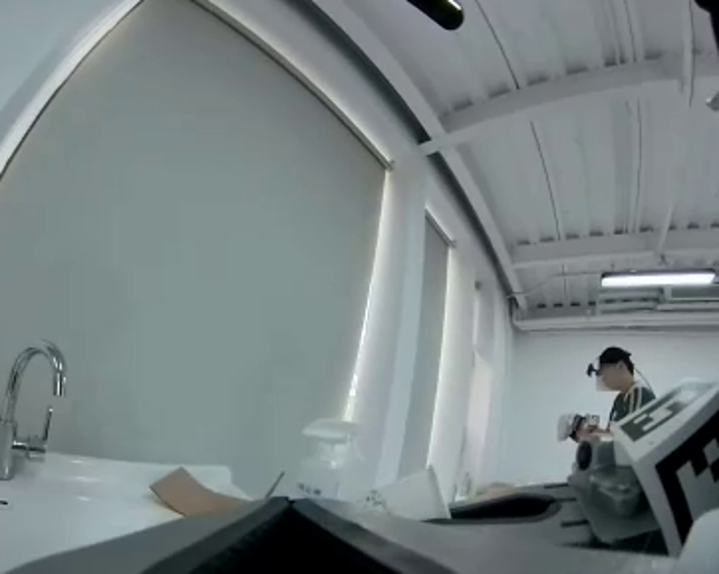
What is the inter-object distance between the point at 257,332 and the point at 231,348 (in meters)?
0.12

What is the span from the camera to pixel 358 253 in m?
1.60

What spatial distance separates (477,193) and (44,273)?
263.3 centimetres

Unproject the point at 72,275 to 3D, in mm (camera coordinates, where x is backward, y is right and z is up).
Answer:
(-543, -702, 69)

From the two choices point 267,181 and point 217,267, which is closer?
point 217,267

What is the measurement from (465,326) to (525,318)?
1997 millimetres

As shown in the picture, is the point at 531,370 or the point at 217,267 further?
the point at 531,370

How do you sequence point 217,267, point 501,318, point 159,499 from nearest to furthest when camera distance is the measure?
point 159,499, point 217,267, point 501,318

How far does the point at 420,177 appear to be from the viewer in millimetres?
1980

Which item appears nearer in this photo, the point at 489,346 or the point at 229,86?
the point at 229,86

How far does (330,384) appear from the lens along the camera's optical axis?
51.00 inches

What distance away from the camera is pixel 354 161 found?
171.6 centimetres

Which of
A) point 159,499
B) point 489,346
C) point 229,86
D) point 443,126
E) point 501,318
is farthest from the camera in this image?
point 501,318

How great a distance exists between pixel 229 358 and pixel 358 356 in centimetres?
74.4

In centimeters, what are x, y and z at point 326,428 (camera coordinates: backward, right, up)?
(-39.1, -4.1, -19.9)

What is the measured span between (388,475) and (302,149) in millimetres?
1599

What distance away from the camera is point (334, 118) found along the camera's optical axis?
163.5cm

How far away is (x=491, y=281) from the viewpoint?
3.31 m

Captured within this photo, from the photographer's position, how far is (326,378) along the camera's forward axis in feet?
4.20

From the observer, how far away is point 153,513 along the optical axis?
1.157 feet

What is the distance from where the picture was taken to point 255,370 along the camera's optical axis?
971mm

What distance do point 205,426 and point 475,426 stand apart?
2646 millimetres

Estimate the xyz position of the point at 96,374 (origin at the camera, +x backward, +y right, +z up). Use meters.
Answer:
(-0.546, -0.658, -0.196)
